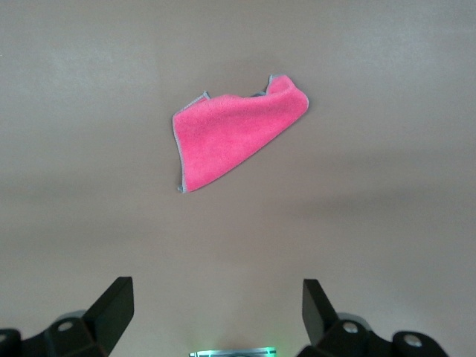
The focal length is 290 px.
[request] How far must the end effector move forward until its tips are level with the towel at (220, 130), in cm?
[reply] 36.3 centimeters
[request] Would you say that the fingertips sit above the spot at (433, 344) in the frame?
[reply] Yes
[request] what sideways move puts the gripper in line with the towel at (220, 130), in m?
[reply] Left by 0.020 meters
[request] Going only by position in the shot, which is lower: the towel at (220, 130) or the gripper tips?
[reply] The gripper tips
